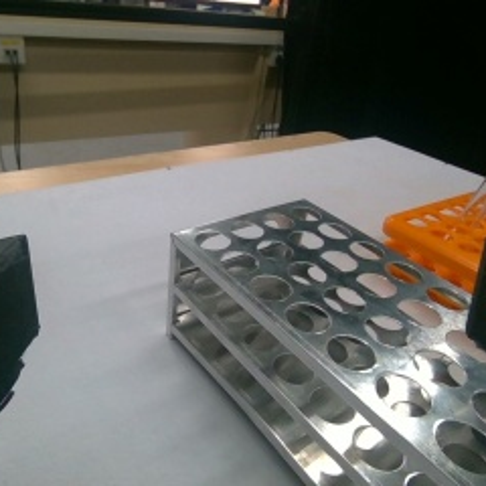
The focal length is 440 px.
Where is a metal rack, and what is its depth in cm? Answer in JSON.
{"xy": [316, 320], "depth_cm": 18.0}
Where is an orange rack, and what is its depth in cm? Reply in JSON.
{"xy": [432, 237], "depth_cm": 31.4}
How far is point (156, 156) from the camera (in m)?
0.60
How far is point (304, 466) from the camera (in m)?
0.19
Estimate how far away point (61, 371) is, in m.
0.23
